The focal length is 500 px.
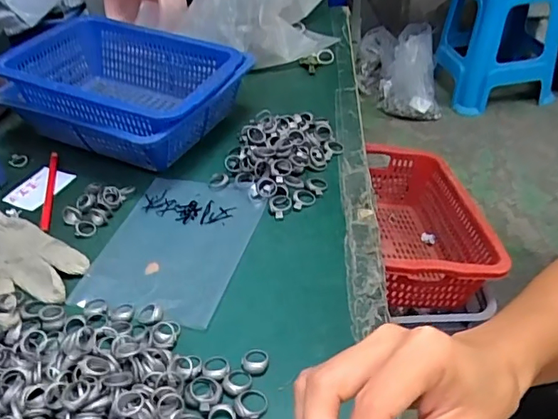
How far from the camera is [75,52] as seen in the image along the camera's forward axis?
2.422ft

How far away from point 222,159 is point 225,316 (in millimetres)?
234

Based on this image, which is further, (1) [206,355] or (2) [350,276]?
(2) [350,276]

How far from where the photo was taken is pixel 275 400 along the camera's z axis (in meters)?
0.37

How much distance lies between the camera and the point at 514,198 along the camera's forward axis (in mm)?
1659

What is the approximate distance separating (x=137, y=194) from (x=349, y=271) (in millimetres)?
273

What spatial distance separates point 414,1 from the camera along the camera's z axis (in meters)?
2.56

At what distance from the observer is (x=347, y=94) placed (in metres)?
0.72

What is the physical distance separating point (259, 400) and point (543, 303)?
8.18 inches

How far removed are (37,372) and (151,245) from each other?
0.17 m

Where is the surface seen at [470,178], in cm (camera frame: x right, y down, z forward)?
(66.0, -10.7, 177.8)

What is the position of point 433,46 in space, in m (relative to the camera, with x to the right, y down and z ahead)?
(0.633, -0.670, 2.141)

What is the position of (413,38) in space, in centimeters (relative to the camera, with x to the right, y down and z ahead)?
(53.1, -67.6, 206.1)

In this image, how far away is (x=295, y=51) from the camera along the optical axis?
31.98 inches

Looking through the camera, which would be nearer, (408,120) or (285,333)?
(285,333)

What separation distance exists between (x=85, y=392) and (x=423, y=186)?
1.10 meters

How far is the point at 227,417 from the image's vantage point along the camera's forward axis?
36.5 cm

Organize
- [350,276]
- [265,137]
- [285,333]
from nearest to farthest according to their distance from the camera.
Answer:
[285,333] < [350,276] < [265,137]

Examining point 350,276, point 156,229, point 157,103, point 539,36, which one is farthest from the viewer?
point 539,36

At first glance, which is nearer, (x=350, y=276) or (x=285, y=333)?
(x=285, y=333)

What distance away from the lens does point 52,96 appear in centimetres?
61.1

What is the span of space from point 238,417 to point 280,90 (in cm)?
52.8

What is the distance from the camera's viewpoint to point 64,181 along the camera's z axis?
62.6 centimetres
